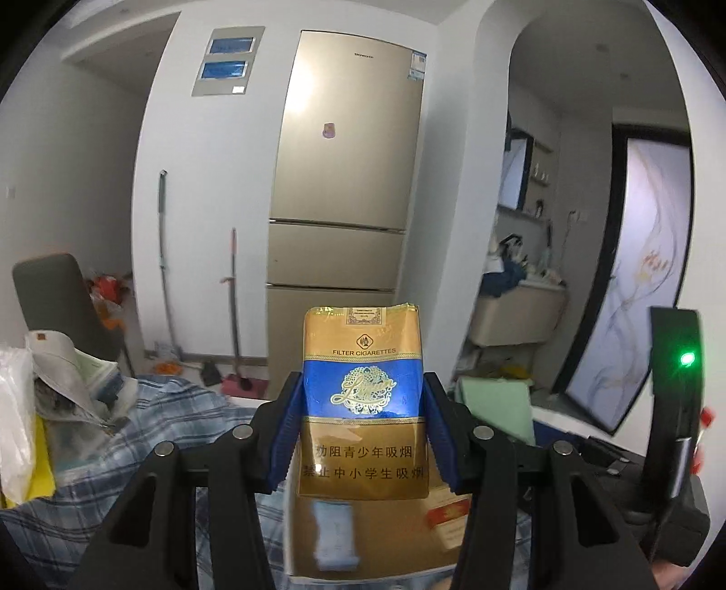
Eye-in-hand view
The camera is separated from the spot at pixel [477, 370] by 198.8 centimetres.
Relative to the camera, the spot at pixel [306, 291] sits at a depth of 106.3 centimetres.
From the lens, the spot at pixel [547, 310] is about 149.9 centimetres away.
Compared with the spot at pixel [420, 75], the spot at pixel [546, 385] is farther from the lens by 99.8 centimetres.
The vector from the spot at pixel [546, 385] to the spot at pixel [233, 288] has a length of 226.7 centimetres.
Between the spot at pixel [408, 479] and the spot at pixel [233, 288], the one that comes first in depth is the spot at pixel [408, 479].
